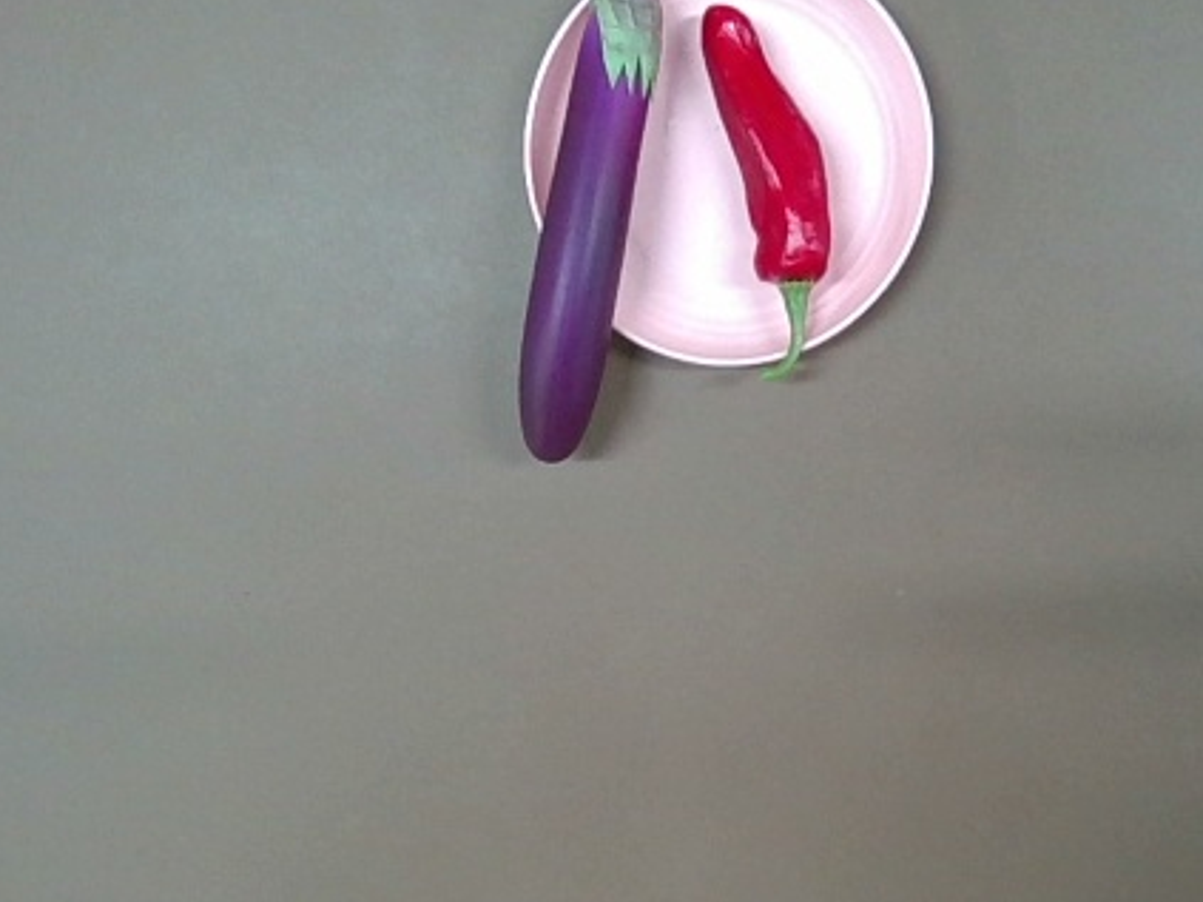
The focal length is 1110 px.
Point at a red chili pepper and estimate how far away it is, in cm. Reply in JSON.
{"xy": [772, 138], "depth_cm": 51.4}
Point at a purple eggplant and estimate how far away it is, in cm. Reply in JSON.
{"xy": [621, 44], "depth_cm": 49.3}
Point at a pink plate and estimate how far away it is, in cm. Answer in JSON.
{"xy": [698, 305], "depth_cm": 56.7}
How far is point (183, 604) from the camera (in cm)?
62.5
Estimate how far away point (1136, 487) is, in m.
0.585
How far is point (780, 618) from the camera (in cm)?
61.1
